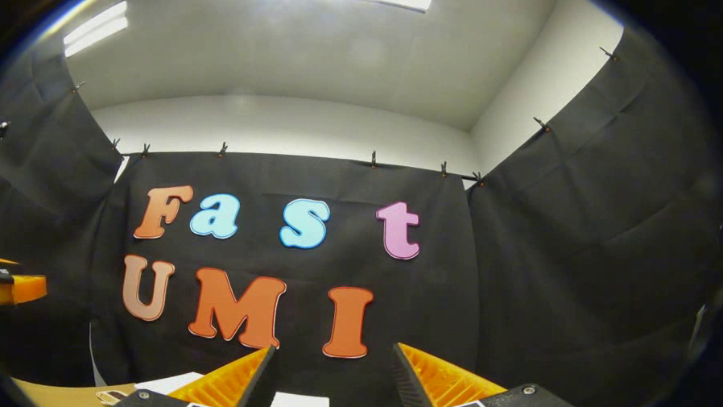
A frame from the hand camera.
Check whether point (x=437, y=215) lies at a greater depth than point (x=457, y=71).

No.

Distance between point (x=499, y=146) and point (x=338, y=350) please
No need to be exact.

77in.

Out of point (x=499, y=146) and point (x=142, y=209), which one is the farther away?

Point (x=499, y=146).

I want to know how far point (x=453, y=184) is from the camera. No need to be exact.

48in.

